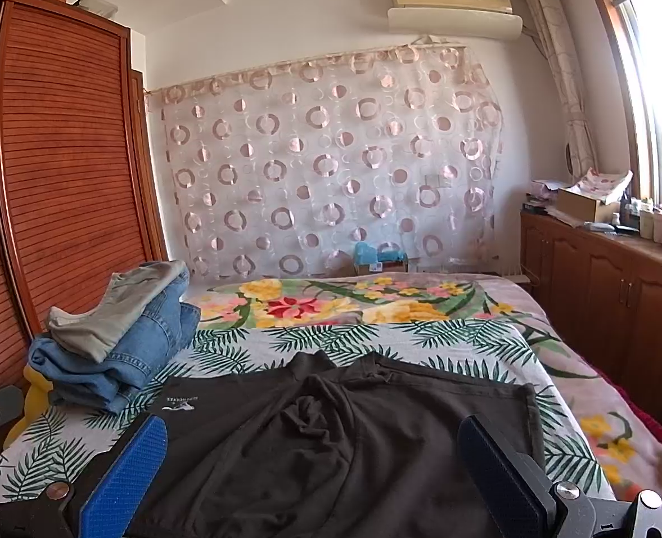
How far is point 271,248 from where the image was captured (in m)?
2.31

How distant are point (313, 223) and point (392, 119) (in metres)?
0.85

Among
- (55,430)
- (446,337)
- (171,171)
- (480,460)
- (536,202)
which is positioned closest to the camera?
(480,460)

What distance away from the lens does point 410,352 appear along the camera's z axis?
0.35 metres

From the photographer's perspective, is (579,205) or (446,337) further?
(579,205)

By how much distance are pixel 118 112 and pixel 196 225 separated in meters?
1.21

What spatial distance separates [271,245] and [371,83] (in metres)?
1.25

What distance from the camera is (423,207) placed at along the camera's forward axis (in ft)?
6.96

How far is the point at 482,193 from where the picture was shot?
2024 millimetres

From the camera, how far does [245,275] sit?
92.75 inches

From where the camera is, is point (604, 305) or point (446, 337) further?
point (604, 305)

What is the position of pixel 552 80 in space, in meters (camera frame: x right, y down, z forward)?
(1.521, -1.365, 1.823)

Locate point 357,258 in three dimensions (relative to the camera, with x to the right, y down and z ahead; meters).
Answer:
(0.163, -0.065, 2.181)

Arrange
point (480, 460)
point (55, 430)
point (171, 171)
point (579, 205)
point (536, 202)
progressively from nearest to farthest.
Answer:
point (480, 460)
point (55, 430)
point (579, 205)
point (536, 202)
point (171, 171)

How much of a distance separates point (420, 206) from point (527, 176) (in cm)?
76.9

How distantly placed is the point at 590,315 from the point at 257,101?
89.45 inches

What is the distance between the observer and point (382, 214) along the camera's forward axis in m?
2.18

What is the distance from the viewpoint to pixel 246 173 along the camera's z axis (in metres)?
2.24

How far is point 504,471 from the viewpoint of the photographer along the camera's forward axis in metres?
0.08

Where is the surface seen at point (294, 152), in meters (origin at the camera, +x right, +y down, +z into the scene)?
(-0.224, -0.755, 2.177)

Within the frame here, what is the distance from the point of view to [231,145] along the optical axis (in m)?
2.21

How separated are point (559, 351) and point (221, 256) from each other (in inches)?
83.60

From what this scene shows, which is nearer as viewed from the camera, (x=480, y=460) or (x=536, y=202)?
(x=480, y=460)
